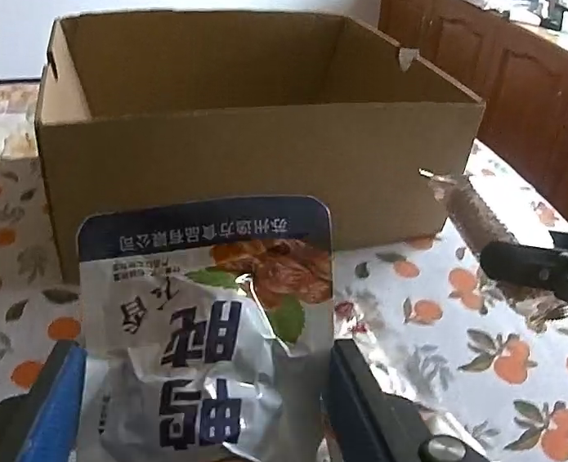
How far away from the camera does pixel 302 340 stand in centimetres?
11.5

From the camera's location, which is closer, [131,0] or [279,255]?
[279,255]

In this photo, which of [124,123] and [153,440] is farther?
[124,123]

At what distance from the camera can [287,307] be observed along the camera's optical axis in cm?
11.8

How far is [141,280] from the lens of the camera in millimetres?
119

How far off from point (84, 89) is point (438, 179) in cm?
35.7

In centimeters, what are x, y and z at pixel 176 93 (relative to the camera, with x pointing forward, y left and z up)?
(49.2, 10.8, 14.1)

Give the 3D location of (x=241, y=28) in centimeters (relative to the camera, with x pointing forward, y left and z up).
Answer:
(47.5, 3.8, 20.3)

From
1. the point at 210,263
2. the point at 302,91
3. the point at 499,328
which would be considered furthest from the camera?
the point at 302,91

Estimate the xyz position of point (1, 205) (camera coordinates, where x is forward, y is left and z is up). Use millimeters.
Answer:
(370, 233, 21)

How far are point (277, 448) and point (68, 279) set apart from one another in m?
0.254

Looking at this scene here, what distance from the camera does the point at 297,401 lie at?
0.109 metres

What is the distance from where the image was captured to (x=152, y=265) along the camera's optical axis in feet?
0.396

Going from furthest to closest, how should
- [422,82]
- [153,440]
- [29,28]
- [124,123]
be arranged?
[29,28], [422,82], [124,123], [153,440]

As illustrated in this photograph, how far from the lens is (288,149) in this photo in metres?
0.302

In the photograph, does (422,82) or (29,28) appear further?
(29,28)

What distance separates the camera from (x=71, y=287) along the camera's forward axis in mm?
312

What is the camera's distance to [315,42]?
510 mm

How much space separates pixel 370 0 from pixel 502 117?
3.059 feet

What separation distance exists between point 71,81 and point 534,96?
1.565 m

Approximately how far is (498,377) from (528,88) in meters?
1.526

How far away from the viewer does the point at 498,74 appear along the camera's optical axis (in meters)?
1.649

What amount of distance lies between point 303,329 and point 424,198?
286 mm
